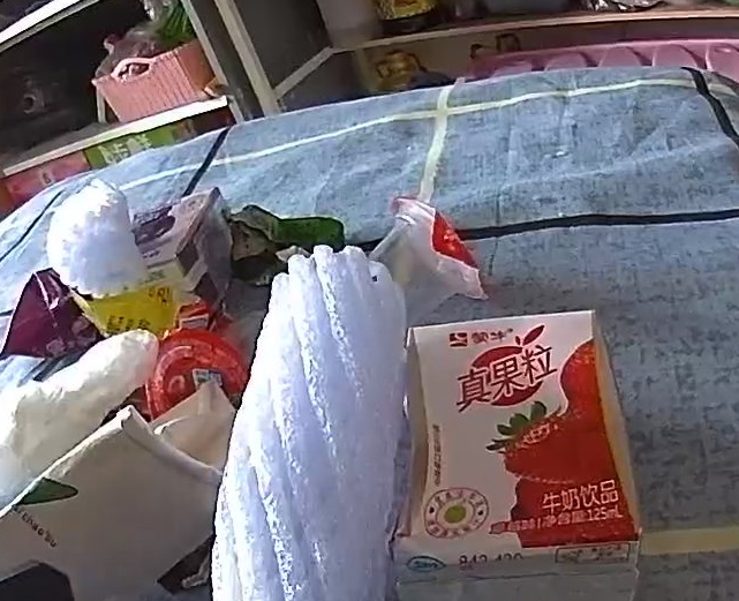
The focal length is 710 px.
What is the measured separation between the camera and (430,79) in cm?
133.5

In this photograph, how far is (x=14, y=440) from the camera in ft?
0.658

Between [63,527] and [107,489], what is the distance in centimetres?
1.7

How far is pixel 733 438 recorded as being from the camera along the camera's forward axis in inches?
6.76

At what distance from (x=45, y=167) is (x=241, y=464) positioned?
4.676ft

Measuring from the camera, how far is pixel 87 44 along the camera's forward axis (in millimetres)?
1260

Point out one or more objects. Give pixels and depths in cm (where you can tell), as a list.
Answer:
- strawberry milk carton (519,467): 14.4 cm
- white foam net sleeve (304,491)

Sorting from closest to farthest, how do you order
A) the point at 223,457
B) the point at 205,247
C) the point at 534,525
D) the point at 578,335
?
the point at 534,525 → the point at 578,335 → the point at 223,457 → the point at 205,247

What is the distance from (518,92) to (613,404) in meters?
0.311

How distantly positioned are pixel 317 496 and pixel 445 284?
0.124m

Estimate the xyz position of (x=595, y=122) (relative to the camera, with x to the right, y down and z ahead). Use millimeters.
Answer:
(121, -99, 361)

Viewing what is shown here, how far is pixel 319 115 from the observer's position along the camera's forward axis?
1.618ft

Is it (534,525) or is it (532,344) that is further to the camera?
(532,344)

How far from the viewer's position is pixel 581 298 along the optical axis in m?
0.238

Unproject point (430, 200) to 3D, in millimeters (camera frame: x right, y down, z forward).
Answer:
(30, -48, 338)

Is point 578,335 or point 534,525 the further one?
point 578,335

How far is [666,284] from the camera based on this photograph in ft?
0.761

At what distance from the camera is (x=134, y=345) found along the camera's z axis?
0.211m
